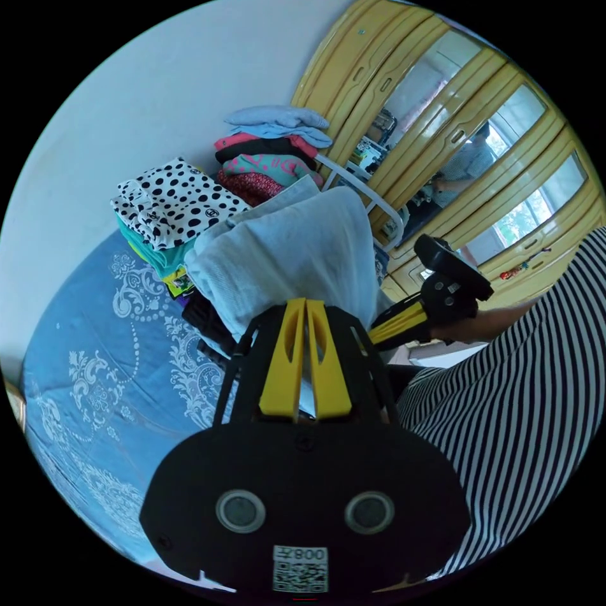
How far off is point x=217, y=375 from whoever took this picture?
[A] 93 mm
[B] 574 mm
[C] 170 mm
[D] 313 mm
B

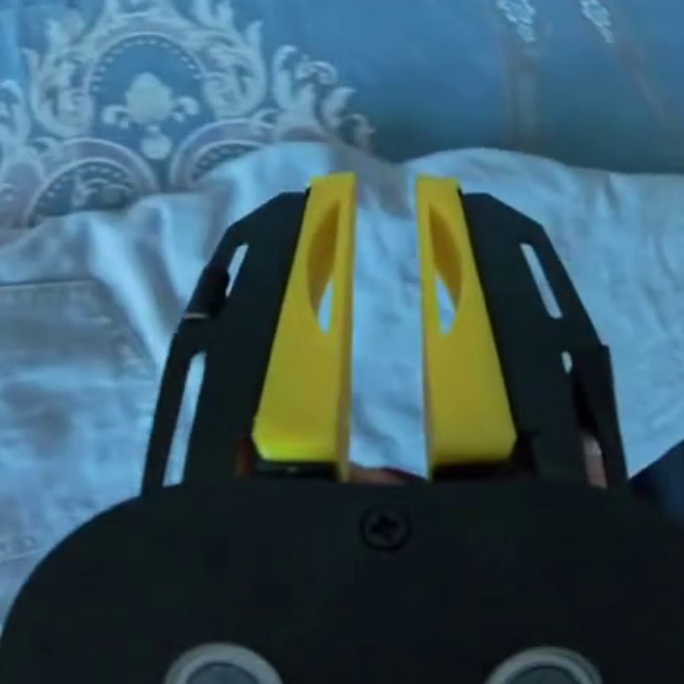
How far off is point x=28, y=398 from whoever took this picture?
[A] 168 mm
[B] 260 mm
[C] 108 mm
B

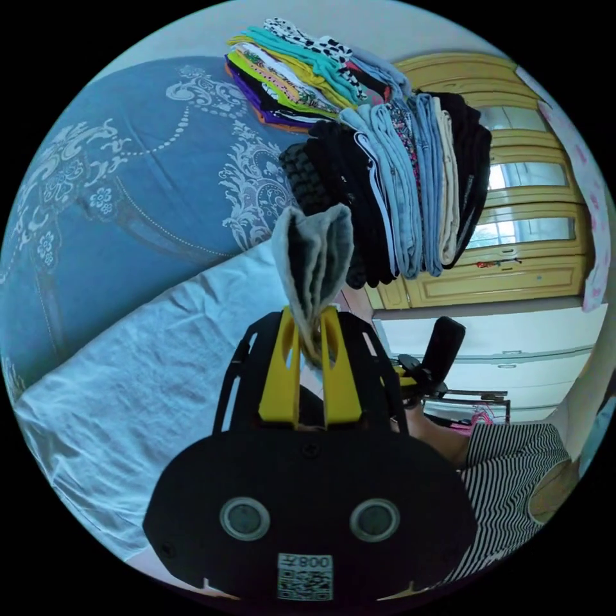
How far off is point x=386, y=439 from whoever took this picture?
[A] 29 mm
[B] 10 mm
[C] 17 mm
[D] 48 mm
D

